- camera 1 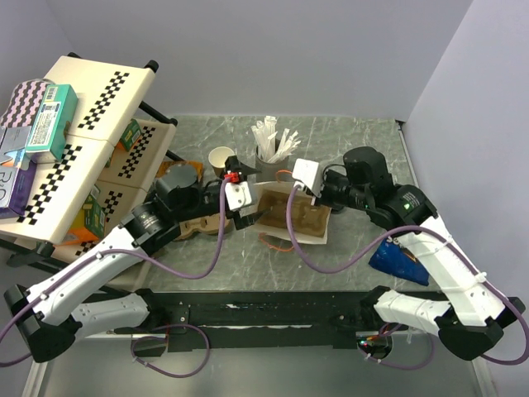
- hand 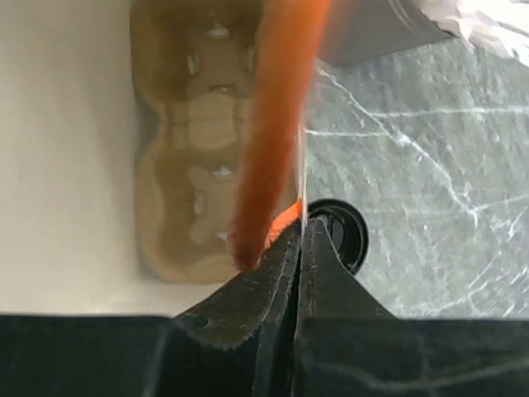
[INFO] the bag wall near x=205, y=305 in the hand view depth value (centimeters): 8.7
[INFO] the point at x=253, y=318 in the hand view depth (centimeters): 7.8
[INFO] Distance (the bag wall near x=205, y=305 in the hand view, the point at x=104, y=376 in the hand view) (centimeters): 5.4
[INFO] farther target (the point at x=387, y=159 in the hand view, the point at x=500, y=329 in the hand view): point at x=387, y=159 in the hand view
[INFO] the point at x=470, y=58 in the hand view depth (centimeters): 54.9
